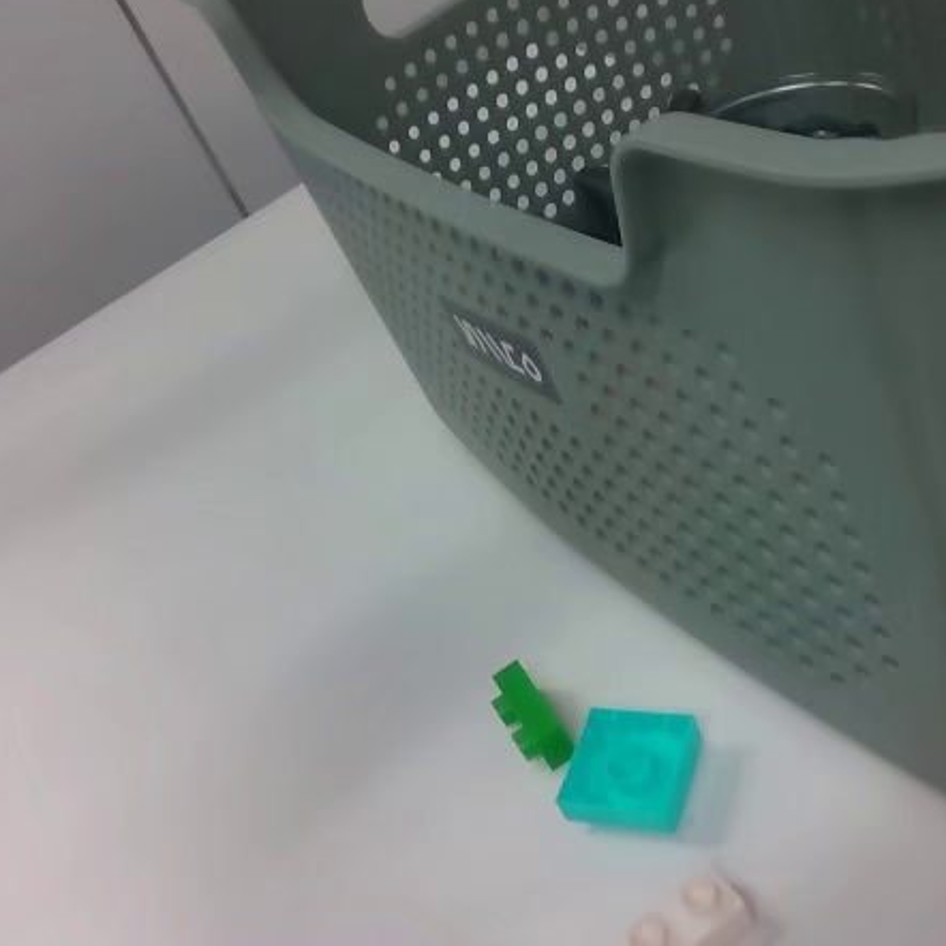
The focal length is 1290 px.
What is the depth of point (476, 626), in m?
0.429
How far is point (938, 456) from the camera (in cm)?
22.1
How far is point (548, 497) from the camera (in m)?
0.407
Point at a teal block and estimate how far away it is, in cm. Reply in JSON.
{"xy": [632, 769], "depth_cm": 35.2}
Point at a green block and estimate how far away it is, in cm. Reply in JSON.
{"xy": [523, 705], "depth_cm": 37.7}
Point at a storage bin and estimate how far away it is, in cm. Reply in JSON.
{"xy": [878, 405], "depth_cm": 22.1}
